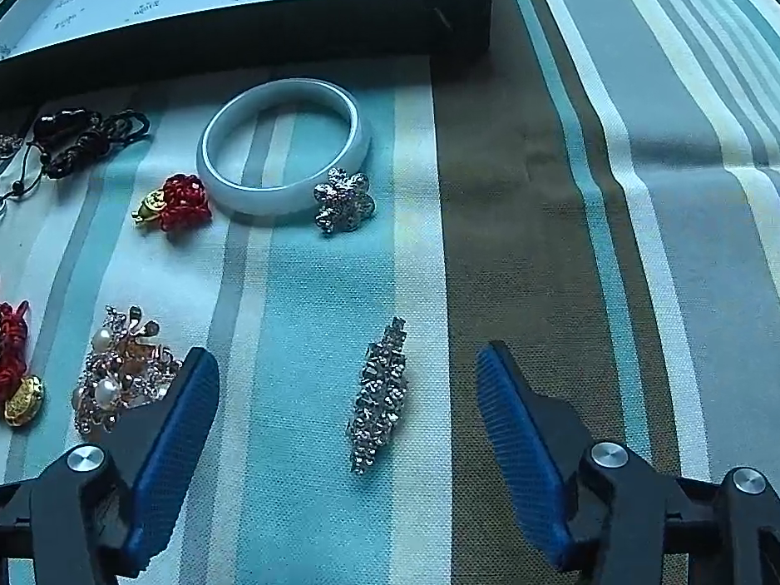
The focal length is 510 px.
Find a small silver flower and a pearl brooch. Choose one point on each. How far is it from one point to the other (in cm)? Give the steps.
Small silver flower: at (343, 200), depth ~ 17.1 cm
Pearl brooch: at (122, 379), depth ~ 13.1 cm
Gap across the image ~ 8.1 cm
Depth gap = 17.1 - 13.1 = 4.0 cm
Straight-line distance = sqrt(gap across the image**2 + depth gap**2) = sqrt(8.1**2 + 4.0**2) = 9.0 cm
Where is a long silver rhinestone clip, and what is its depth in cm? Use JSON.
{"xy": [380, 394], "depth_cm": 13.4}
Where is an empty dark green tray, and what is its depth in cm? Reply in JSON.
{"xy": [209, 59], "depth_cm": 23.2}
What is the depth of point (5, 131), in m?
0.25
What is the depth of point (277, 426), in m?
0.14
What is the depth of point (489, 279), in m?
0.16
